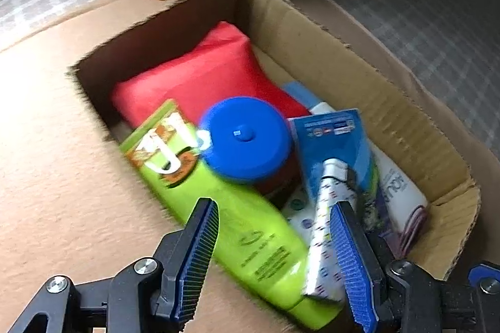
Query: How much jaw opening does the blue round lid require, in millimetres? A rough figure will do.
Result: 46 millimeters
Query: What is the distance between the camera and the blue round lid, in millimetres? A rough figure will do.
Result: 161 millimeters
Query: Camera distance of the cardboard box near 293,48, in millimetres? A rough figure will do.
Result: 258 millimeters
